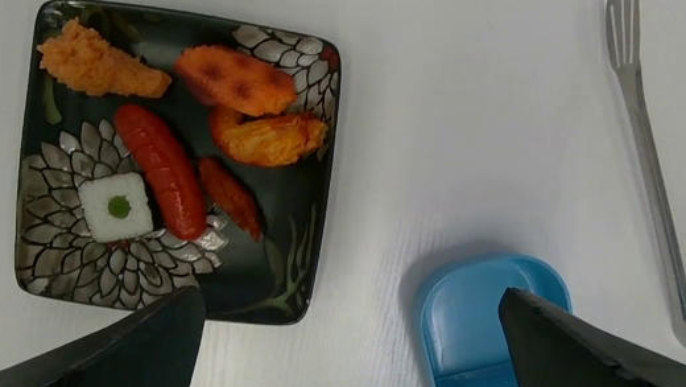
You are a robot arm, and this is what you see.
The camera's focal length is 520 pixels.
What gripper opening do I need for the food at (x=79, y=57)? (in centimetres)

The food at (x=79, y=57): about 3.2 centimetres.

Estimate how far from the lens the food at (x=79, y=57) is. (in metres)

Roughly 0.301 metres.

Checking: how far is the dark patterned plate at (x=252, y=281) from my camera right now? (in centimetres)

Close to 35.0 centimetres.

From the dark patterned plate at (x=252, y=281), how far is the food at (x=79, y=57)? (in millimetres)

~172 millimetres

